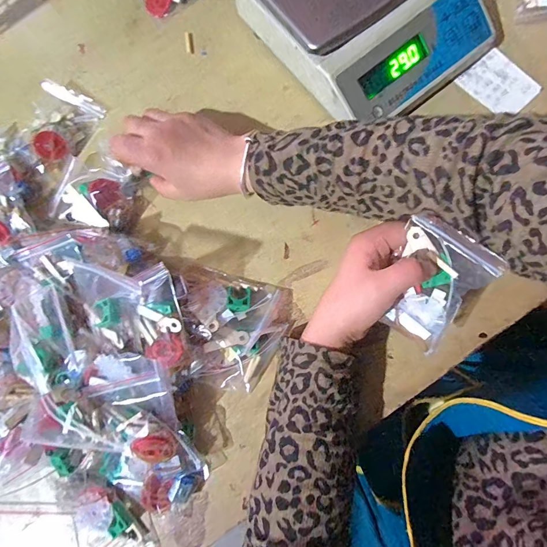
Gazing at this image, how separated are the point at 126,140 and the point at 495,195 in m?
0.328

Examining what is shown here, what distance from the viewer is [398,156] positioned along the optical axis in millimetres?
271

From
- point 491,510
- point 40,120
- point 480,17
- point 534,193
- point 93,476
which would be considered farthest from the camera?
point 40,120

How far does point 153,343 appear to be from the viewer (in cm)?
33.3

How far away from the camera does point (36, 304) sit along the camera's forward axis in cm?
33.3

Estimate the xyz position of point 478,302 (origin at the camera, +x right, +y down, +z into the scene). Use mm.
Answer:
(217, 30, 372)

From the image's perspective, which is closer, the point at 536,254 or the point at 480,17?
the point at 536,254

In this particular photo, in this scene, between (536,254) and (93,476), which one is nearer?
(536,254)

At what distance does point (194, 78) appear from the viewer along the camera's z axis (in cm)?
44.4

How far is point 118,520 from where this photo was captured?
34.3 centimetres

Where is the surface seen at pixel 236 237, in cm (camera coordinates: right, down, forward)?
(-4.1, -4.1, 39.8)

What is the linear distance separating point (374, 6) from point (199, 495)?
0.532m

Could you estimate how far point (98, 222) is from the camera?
39.2cm

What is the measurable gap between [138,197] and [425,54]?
353mm

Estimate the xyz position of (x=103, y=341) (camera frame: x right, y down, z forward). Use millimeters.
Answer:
(-161, 65, 334)

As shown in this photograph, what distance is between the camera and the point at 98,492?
341mm

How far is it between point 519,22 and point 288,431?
1.705 ft

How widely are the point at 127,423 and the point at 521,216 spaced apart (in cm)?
35.7

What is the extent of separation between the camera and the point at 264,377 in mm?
374

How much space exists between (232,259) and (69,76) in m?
0.329

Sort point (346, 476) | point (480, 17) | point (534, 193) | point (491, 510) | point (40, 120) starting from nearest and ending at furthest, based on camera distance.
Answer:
point (534, 193) → point (491, 510) → point (346, 476) → point (480, 17) → point (40, 120)

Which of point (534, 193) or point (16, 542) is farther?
point (16, 542)

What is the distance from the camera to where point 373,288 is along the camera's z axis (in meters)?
0.283
